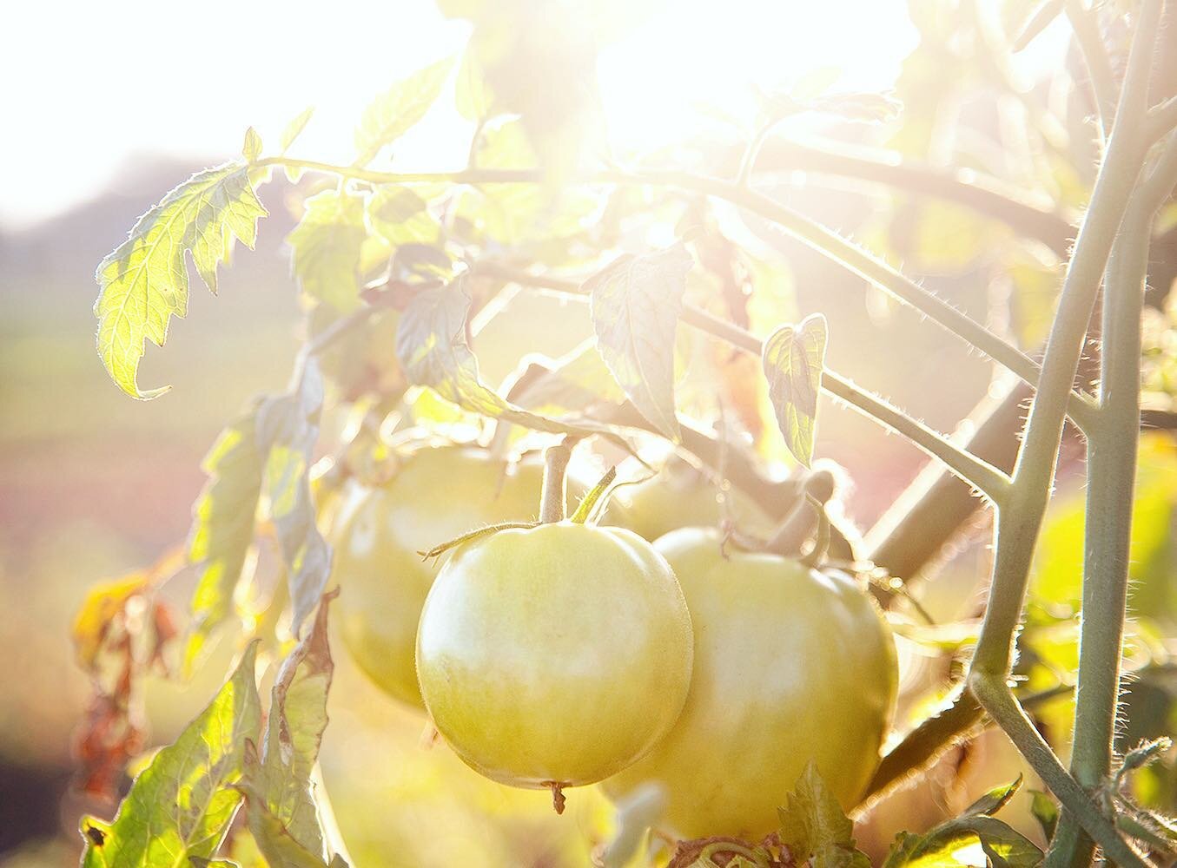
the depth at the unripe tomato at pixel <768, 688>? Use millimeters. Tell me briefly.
Its depth is about 387 mm.

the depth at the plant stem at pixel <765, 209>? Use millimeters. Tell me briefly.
Its depth is about 391 mm.

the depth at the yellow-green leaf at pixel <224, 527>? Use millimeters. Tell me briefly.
Its depth is about 463 mm.

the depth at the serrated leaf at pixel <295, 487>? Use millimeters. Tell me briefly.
Its depth is about 427 mm.

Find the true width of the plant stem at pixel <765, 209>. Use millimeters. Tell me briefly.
Close to 4 mm.

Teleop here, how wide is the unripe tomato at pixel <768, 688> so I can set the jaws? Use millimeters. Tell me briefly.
Just about 67 mm.

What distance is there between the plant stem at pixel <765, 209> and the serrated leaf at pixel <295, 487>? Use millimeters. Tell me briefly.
Looks like 140 mm.

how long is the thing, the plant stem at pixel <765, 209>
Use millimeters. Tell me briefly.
Around 201 mm, longest side.

